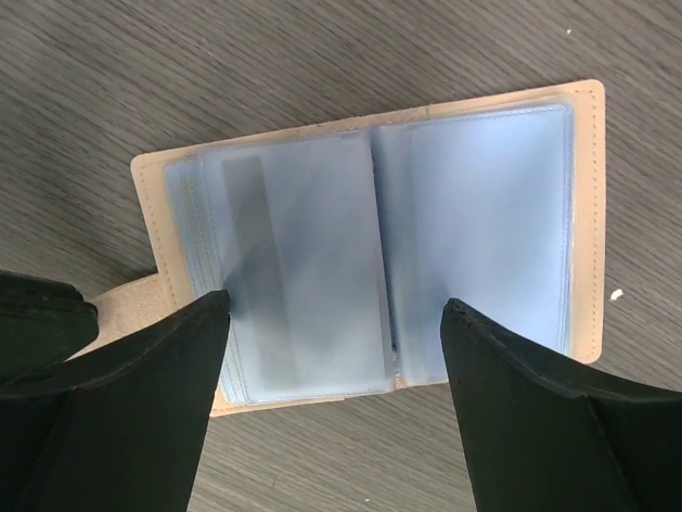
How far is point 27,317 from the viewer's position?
11.6cm

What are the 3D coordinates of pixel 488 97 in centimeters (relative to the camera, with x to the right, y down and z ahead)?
(4.9, -5.2, 13.9)

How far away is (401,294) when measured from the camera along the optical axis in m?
0.15

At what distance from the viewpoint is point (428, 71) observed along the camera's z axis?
0.452ft

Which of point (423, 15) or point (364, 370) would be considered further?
point (364, 370)

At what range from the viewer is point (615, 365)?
0.17m

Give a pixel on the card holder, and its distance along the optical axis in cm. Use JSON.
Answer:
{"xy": [372, 245], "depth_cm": 14.4}

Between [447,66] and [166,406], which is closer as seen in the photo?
[166,406]

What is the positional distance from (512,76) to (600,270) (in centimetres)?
7.8

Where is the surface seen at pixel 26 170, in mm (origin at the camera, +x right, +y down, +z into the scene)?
(-110, -30, 146)

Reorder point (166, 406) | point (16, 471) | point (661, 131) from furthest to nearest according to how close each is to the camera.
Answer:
1. point (661, 131)
2. point (166, 406)
3. point (16, 471)

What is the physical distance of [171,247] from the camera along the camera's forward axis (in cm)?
15.0

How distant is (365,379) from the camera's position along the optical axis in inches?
6.17

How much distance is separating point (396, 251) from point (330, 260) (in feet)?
0.08

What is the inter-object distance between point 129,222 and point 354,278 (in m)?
0.08

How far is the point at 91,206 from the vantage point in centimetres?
15.0

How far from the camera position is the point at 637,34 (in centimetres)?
13.5

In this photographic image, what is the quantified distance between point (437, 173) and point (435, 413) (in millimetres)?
99
